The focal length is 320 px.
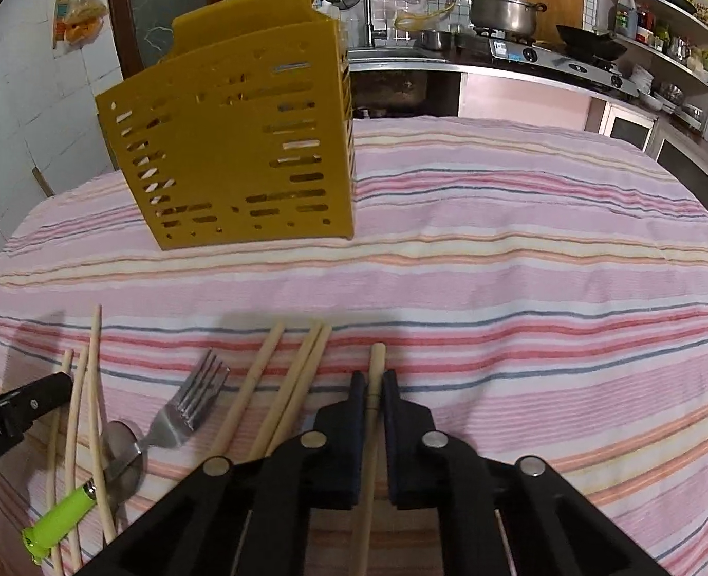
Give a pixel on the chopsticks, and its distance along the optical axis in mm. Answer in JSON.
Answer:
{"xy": [245, 390], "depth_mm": 126}

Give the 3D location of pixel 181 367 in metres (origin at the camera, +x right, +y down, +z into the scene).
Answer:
(-0.087, 0.039, 0.138)

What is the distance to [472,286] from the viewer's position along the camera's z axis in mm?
155

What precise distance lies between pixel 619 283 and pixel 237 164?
0.239 meters

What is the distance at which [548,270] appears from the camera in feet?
0.512

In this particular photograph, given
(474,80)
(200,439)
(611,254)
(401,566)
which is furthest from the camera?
(474,80)

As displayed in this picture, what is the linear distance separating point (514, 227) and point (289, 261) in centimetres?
14.2

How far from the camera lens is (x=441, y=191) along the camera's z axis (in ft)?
0.699

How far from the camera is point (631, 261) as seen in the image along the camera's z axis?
15.5 cm

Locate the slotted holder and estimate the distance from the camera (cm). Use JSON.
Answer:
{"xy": [237, 154], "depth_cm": 15.5}

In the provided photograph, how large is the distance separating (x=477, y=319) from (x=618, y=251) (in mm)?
134

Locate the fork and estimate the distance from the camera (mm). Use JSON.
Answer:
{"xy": [191, 406], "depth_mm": 123}

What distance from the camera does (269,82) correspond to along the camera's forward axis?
125 millimetres

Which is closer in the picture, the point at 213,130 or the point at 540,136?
the point at 213,130

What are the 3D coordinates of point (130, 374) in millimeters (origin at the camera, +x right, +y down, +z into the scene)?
(-123, 46, 137)

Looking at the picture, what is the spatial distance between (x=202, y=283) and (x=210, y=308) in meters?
0.024

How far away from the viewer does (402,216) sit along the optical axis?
0.199 metres

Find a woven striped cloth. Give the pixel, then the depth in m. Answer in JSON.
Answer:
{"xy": [525, 277], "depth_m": 0.154}

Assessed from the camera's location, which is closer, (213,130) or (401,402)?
(401,402)

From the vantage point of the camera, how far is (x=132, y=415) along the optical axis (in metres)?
0.121

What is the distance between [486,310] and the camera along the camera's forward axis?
0.144 meters
